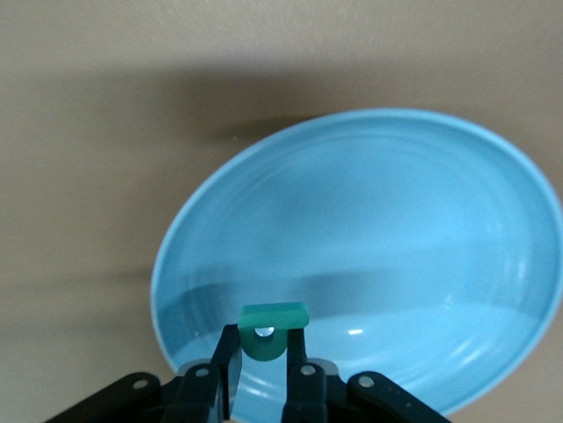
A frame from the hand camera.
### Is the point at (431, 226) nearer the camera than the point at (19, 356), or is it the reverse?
The point at (431, 226).

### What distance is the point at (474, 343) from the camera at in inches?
7.6 inches.

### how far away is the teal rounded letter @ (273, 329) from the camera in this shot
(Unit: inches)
5.7 inches.

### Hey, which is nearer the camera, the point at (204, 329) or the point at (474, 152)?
The point at (474, 152).

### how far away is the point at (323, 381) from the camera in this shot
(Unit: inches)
4.4 inches.

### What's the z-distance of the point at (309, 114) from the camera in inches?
5.7 inches.

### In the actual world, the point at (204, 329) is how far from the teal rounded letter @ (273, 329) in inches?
2.0 inches.

